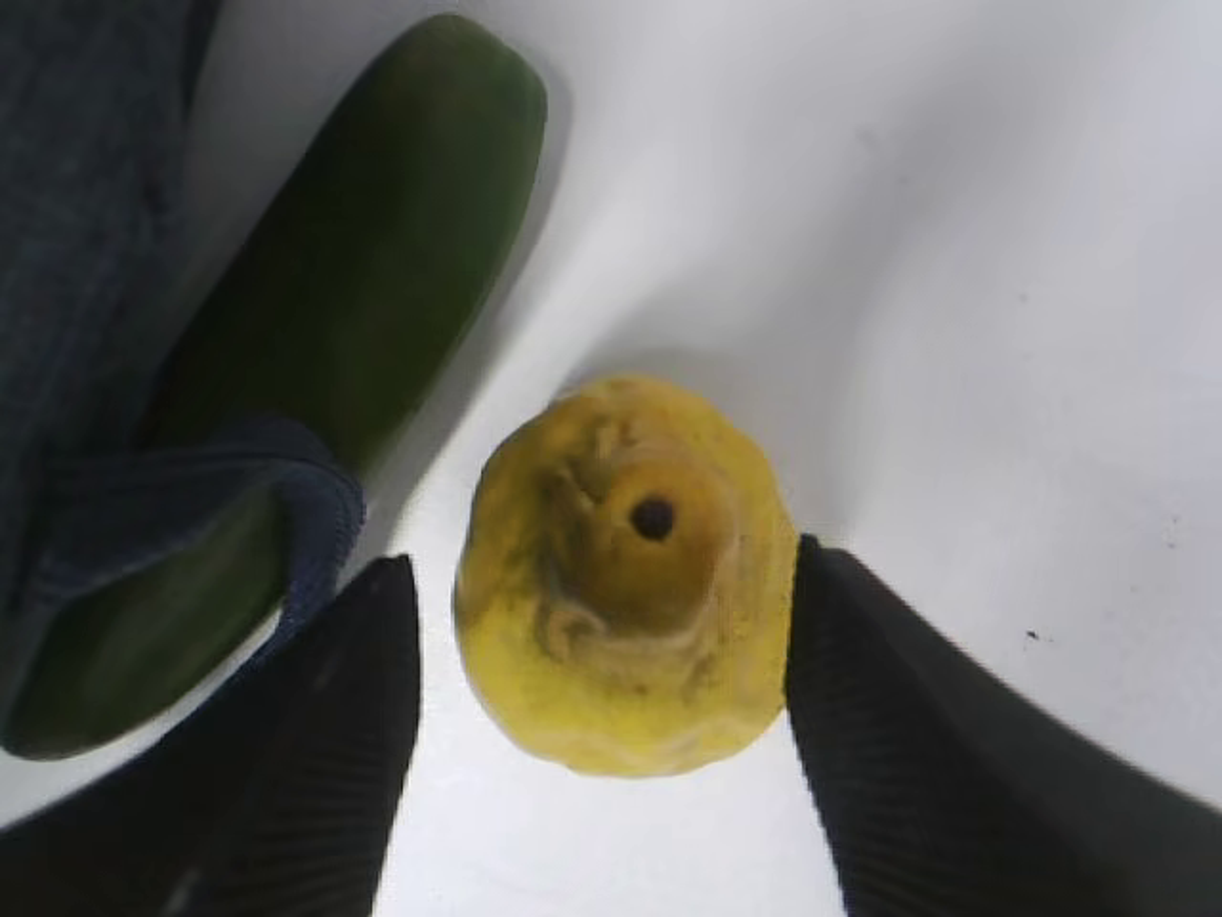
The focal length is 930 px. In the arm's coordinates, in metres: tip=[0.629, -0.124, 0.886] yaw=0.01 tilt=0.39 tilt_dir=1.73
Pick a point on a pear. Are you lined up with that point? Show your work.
Pear: pixel (629, 602)
Where the gripper would land: (611, 586)
Offset right in the image ≈ 0.002 m
Offset up in the image ≈ -0.002 m
Image right, in the arm's axes = (cos(yaw), sin(yaw)) = (cos(0.01), sin(0.01)) = (1.000, 0.010)
Image up, in the arm's axes = (-sin(yaw), cos(yaw)) = (-0.010, 1.000)
Move = offset right * image right + offset up * image up = 0.002 * (1.000, 0.010) + (-0.002) * (-0.010, 1.000) = (0.002, -0.002) m
New position = tip + move = (0.629, -0.124) + (0.002, -0.002) = (0.631, -0.126) m
Length of the move = sqrt(0.002^2 + (-0.002)^2) = 0.003 m
Lined up (within 0.02 m)? 0.003 < 0.02, so yes
